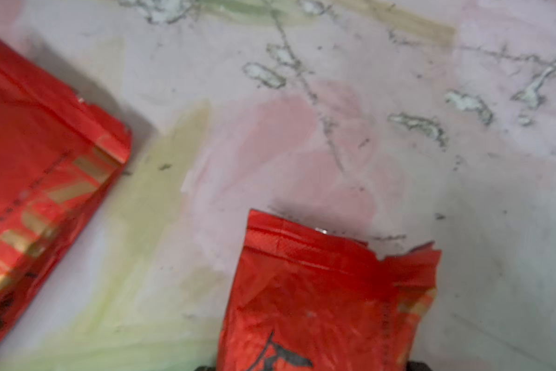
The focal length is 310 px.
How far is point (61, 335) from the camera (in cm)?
9.9
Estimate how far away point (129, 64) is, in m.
0.111
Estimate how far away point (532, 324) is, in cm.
10.1
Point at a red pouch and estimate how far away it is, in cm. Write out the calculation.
Pixel: (326, 308)
Edges: (219, 348), (404, 368)
Apparent span = sqrt((404 - 219)**2 + (368 - 348)**2) = 186 px
Real span ~ 4.7 cm
Depth = focal length * real span / apparent span = 310 * 4.7 / 186 = 7.8 cm
